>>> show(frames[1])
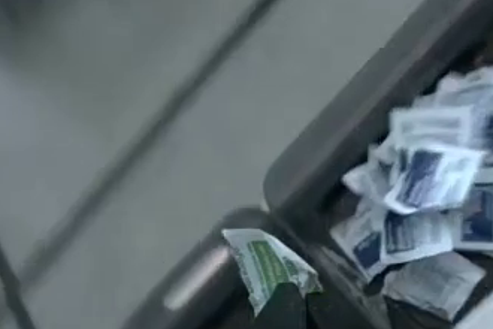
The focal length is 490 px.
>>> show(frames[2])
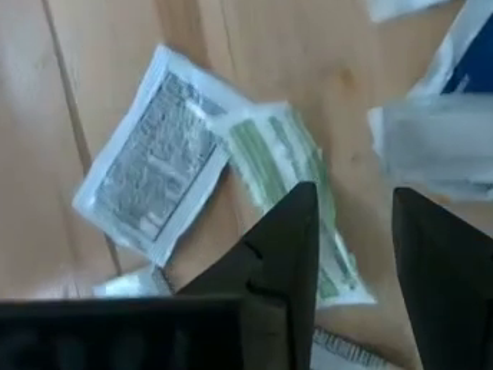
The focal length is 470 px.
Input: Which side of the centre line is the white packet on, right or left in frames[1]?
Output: right
